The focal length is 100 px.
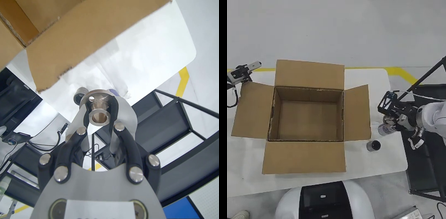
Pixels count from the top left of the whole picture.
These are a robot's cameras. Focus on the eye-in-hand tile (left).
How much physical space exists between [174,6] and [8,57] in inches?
20.12

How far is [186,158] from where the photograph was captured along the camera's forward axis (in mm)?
435

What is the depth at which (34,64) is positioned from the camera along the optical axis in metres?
0.176

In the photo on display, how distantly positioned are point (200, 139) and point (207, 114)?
471 millimetres

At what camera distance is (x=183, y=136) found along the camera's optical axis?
85.5 cm

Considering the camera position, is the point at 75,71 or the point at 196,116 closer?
the point at 75,71

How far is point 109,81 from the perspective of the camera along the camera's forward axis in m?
0.389

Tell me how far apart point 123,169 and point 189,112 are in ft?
5.263

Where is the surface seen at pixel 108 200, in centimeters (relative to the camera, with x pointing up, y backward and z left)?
(-4.6, -4.9, 0.1)

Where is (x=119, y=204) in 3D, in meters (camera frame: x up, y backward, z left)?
(-0.046, -0.047, -0.005)

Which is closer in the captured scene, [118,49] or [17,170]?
[118,49]

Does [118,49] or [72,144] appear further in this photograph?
[118,49]

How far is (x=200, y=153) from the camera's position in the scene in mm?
433

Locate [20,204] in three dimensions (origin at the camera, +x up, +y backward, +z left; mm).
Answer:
(-1878, -1642, 1718)

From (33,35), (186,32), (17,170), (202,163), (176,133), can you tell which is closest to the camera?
(33,35)

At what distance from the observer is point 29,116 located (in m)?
0.635

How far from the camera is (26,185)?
2.775 feet

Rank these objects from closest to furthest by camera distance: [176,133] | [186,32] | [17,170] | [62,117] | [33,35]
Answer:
[33,35] < [186,32] < [176,133] < [62,117] < [17,170]

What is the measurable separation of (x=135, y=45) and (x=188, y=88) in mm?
1150

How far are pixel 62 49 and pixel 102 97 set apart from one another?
0.121 metres

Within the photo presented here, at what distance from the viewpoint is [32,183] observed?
1363mm

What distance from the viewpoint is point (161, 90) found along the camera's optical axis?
1102mm

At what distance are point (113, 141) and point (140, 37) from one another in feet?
1.268
